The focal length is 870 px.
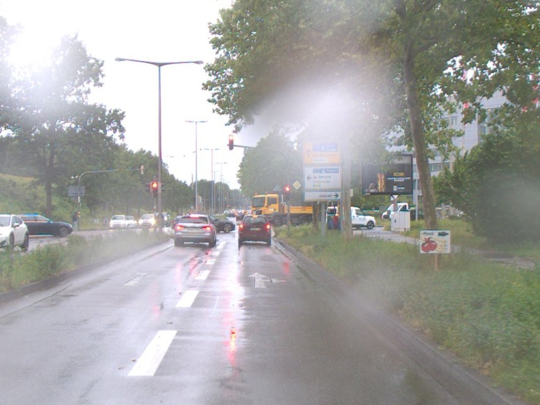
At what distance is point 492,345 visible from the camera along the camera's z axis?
318 inches

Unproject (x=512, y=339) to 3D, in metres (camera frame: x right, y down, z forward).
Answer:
(2.22, 1.20, 7.98)

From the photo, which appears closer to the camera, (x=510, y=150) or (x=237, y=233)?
(x=510, y=150)

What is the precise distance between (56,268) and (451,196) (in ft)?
96.6

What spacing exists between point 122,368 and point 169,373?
1.89 ft

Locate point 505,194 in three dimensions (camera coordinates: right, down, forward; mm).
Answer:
(9370, -279, 34677)

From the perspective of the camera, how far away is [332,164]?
44721 mm

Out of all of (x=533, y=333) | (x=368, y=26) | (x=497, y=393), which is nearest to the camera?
(x=497, y=393)

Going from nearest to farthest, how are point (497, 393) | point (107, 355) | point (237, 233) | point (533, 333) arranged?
point (497, 393)
point (533, 333)
point (107, 355)
point (237, 233)

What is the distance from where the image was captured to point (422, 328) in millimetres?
10905

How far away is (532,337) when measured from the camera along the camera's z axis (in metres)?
8.25

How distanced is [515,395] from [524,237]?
2985 cm

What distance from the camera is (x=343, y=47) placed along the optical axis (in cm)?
3122

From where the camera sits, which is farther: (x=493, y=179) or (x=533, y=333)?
(x=493, y=179)

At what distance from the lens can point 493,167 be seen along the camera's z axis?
35.0 metres

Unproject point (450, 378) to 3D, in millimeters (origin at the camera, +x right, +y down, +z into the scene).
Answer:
(1766, 1639, 8509)

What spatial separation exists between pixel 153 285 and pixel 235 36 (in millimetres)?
17291

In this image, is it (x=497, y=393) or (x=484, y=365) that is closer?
(x=497, y=393)

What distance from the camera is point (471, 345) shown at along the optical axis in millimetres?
8361

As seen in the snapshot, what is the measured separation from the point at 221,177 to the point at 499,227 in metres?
15.2

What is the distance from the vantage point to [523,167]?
36658 mm

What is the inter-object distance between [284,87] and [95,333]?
25707 mm

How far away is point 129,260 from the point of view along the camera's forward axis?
27583 millimetres
